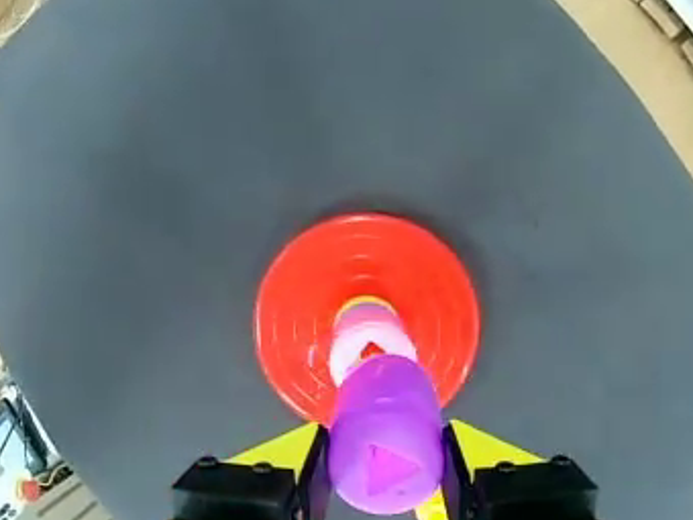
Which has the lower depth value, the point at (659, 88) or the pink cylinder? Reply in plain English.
The pink cylinder, it seems.
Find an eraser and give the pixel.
I can't spot any eraser.
